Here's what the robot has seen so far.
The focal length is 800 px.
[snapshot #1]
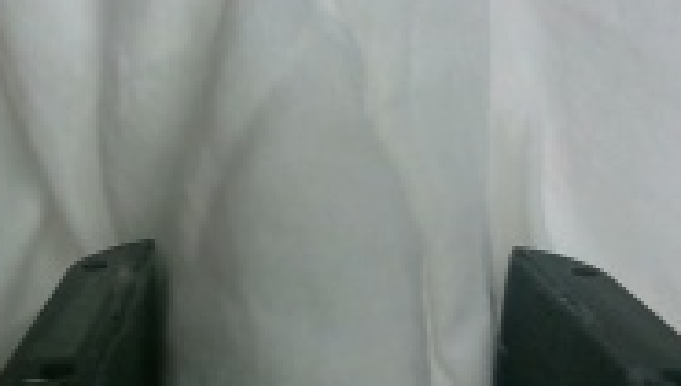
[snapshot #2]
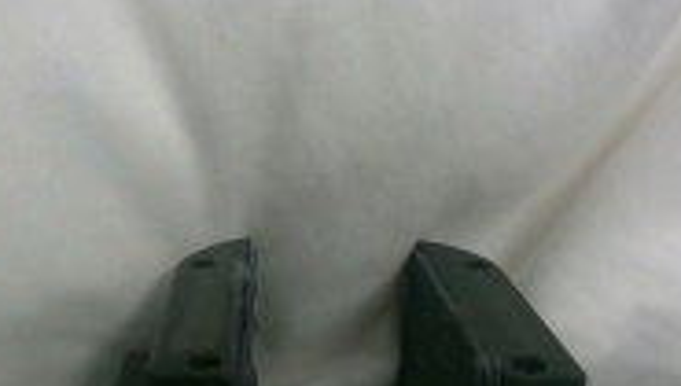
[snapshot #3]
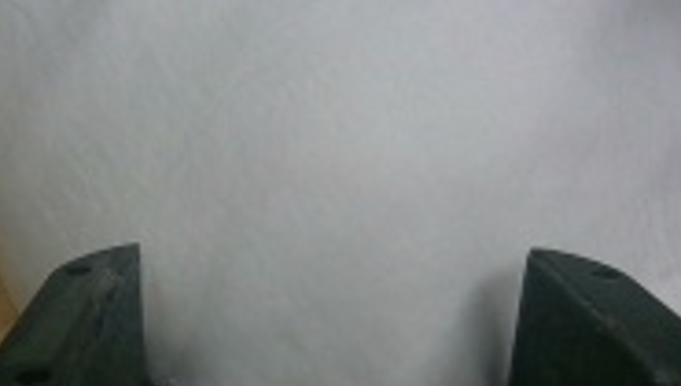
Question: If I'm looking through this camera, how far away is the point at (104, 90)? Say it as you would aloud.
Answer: Eleven centimetres

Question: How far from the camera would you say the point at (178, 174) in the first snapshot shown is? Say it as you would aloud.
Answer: Eleven centimetres

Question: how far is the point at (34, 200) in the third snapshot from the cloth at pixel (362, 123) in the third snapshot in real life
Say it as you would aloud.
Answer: Five centimetres

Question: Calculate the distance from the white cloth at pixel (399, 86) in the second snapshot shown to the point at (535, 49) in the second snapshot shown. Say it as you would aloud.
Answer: Two centimetres

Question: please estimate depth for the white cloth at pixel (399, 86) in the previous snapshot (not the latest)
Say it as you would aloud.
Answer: Ten centimetres

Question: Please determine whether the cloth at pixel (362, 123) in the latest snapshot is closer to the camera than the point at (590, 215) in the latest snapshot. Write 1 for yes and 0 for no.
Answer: 1

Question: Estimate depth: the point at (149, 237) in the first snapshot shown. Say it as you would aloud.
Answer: Ten centimetres

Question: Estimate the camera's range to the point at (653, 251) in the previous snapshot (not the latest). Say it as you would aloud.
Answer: Twelve centimetres

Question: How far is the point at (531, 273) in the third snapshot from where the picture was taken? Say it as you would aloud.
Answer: Ten centimetres

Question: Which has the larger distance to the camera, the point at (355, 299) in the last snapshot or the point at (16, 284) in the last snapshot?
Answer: The point at (16, 284) in the last snapshot

